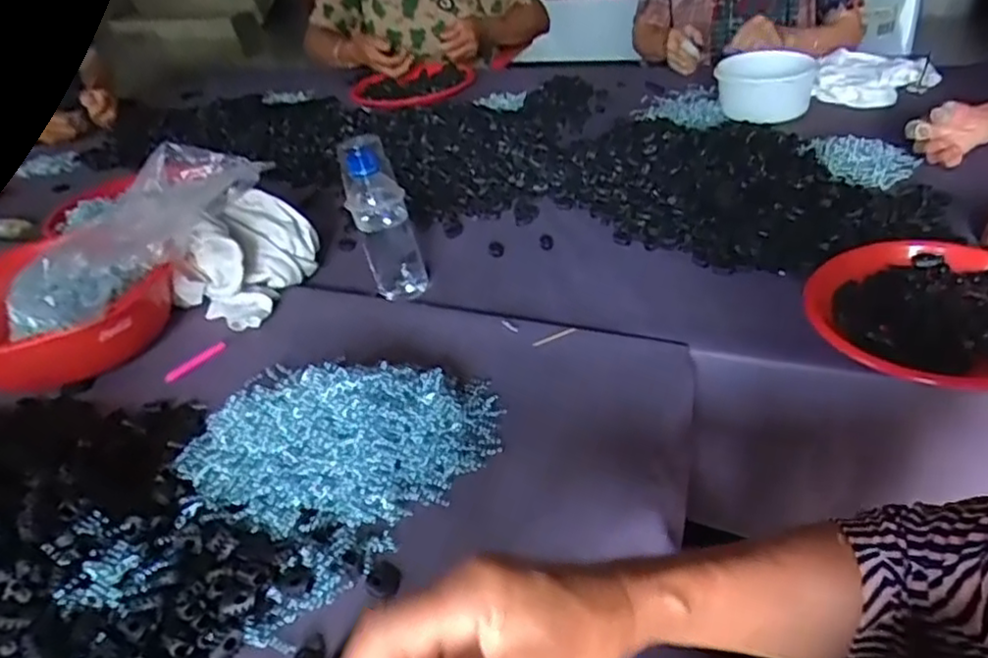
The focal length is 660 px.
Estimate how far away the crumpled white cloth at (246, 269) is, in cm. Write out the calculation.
Endpoints: (177, 306), (286, 202)
Real size ≈ 17.4 cm
Apparent size = √((286 − 177)² + (306 − 202)²) = 151 px
Distance from the camera = focal length × real size / apparent size = 660 × 17.4 / 151 = 76.1 cm
